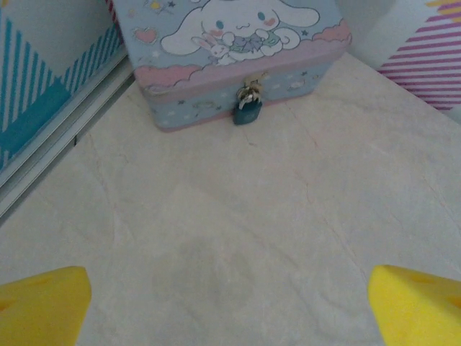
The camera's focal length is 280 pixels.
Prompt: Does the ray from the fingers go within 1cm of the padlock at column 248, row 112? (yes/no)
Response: no

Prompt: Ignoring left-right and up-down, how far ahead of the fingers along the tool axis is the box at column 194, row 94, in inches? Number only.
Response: 5.9

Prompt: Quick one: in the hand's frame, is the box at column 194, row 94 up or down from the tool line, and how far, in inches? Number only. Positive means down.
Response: -1.3

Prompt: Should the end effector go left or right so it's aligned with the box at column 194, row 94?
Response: left

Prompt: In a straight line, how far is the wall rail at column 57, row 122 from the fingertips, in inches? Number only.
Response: 11.2

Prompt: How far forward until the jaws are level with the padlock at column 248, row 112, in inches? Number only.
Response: 7.3

